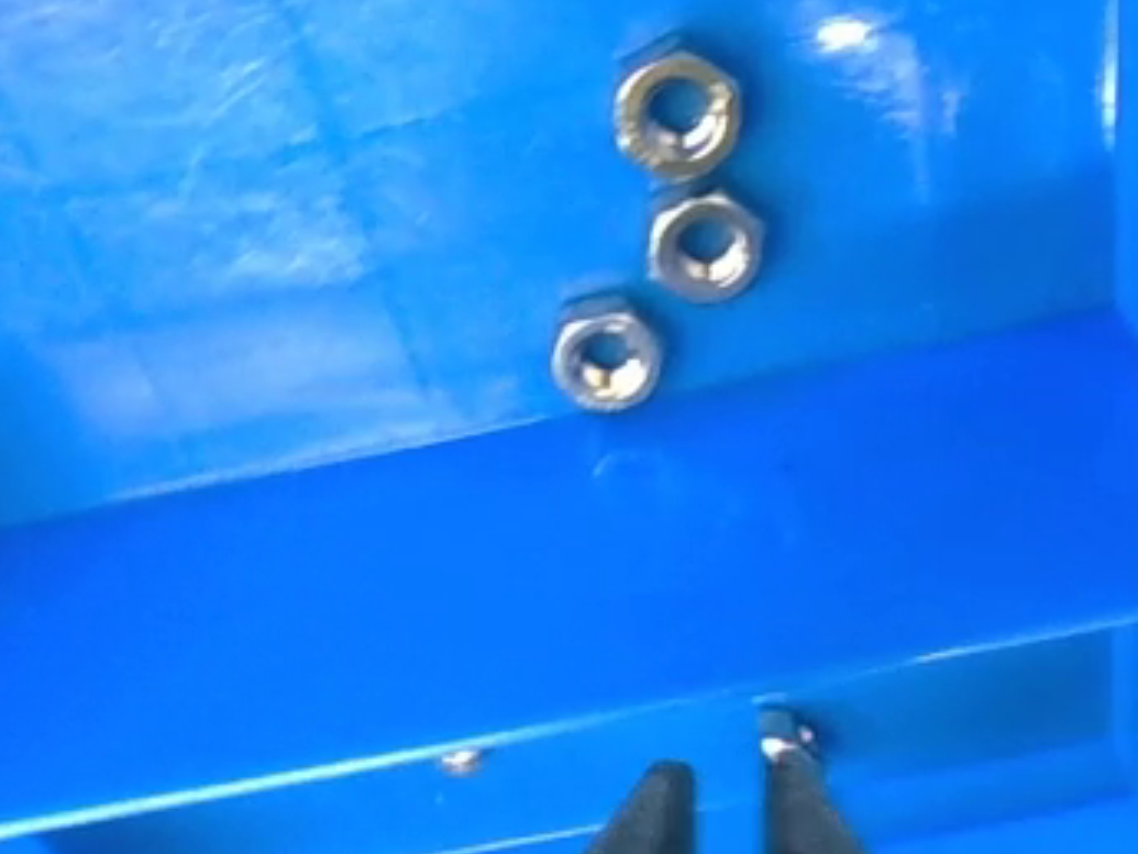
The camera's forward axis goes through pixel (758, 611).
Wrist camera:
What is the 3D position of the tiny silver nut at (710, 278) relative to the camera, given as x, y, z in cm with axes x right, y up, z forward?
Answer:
(-0.6, 4.0, 15.7)
